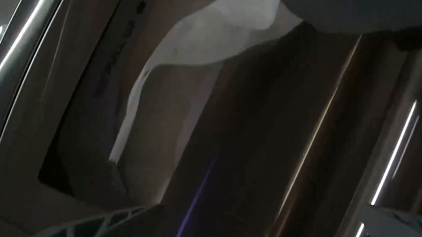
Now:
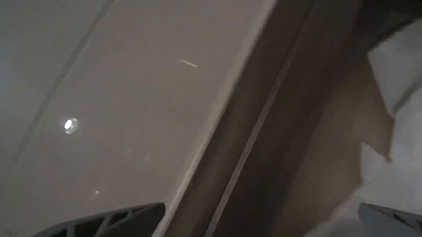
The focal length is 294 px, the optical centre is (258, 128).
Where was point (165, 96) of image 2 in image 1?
out of view
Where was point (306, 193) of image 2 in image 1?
[164, 16]
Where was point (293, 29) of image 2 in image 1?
out of view
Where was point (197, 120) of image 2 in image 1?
out of view
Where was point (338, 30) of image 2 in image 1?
out of view
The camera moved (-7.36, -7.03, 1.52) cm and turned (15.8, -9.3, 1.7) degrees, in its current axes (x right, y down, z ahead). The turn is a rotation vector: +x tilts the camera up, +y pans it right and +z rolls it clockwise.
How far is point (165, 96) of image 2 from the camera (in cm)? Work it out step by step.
In image 1: out of view, so can't triangulate
Depth ≈ 20.4 cm
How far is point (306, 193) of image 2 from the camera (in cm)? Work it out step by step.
In image 1: (164, 16)
Lens distortion: small
With the camera's turn undone = (164, 16) rotated by (-15.8, 9.3, -1.7) degrees = (217, 106)
Disparity in x = 217 - 306 = -89 px
Pixels from centre = 217 - 258 = -41 px
Depth = (focal length · move right - pixels from centre · move ahead) / disparity = (294 · (-7.36) - (-41) · 1.52) / (-89) = (-2163.84 - (-62.32)) / (-89) = -2101.52 / (-89) = 23.6 cm
